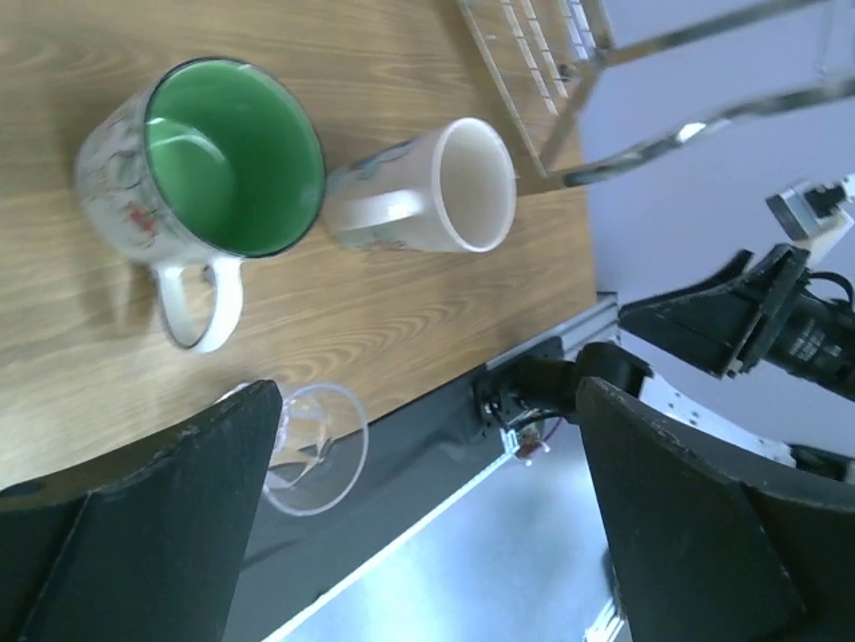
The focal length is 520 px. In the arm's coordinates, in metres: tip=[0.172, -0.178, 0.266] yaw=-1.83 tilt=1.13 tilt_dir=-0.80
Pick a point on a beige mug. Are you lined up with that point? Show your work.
Beige mug: at (394, 201)
Where the gripper would land if lowered straight down: (124, 352)
Gap right in the image: about 0.117 m
Gap up in the image: about 0.094 m
Image right, in the arm's axes = (cos(yaw), sin(yaw)) = (cos(-1.83), sin(-1.83)) = (-0.256, -0.967)
Image up, in the arm's axes = (-sin(yaw), cos(yaw)) = (0.967, -0.256)
Move = gap right * image right + gap up * image up = 0.117 * (-0.256, -0.967) + 0.094 * (0.967, -0.256) = (0.061, -0.137) m
Target = tip + move = (0.172, -0.178) + (0.061, -0.137) = (0.233, -0.315) m
Length of the move = sqrt(0.061^2 + (-0.137)^2) = 0.150 m
Lined up (within 0.02 m)? 0.150 >= 0.02, so no
